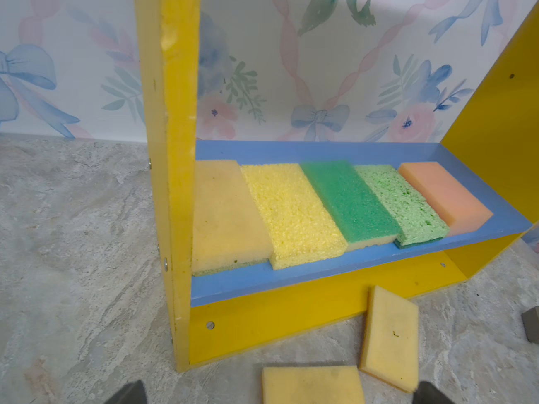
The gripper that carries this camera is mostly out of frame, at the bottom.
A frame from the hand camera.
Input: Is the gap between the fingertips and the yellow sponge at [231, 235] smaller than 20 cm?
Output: Yep
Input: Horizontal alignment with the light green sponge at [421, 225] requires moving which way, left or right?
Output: right
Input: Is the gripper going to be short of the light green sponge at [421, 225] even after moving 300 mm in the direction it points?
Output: Nope
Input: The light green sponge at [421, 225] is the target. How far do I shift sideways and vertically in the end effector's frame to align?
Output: Right 16.1 cm and down 3.7 cm
